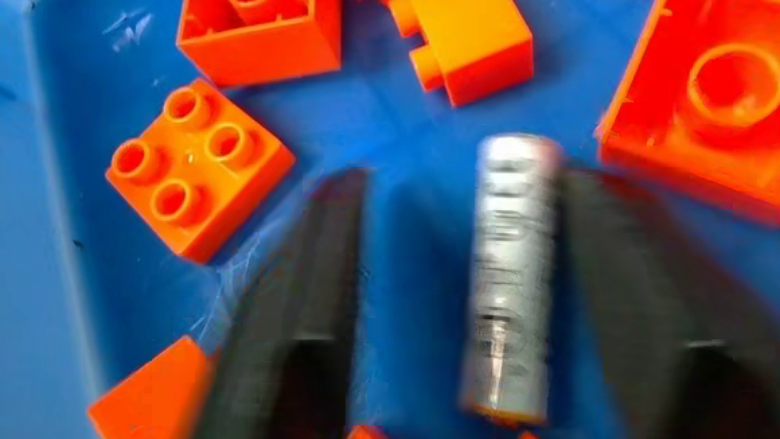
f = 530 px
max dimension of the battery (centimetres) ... 5
